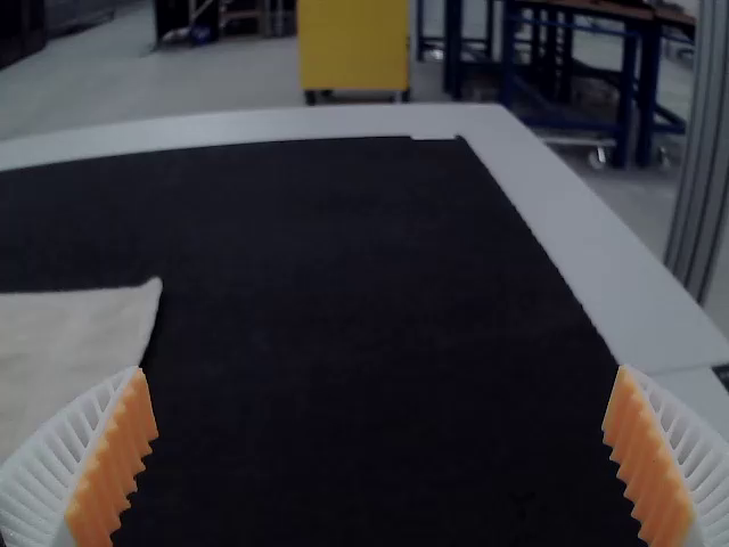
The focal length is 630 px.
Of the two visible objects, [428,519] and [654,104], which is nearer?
[428,519]

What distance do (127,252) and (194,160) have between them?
0.271 m

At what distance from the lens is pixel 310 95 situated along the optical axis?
12.910ft

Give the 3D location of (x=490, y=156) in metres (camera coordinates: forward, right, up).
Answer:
(0.835, 0.161, 0.179)

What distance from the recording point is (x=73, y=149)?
0.908 meters

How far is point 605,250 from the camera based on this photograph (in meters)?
0.595

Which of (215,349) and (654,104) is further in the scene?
(654,104)

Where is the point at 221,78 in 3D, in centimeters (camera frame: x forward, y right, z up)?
(455.4, -118.5, 163.9)

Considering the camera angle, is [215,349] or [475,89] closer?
[215,349]

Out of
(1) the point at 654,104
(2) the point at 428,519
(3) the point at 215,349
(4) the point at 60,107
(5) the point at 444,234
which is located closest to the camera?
(2) the point at 428,519

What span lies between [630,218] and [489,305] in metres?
2.230

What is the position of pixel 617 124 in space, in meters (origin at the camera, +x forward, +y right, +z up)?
(3.046, 1.318, 0.875)

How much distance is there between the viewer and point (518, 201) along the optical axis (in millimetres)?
699

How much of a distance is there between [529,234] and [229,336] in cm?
31.9

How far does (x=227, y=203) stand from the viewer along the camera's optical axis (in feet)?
2.225

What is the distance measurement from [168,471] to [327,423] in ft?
0.343

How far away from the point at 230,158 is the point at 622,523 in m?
0.682

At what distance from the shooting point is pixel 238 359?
0.435m

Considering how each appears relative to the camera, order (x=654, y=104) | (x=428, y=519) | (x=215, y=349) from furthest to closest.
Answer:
(x=654, y=104), (x=215, y=349), (x=428, y=519)

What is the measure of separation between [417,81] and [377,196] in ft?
13.586

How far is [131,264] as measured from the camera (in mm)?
556

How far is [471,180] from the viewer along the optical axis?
0.735 metres

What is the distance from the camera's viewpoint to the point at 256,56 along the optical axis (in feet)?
17.237
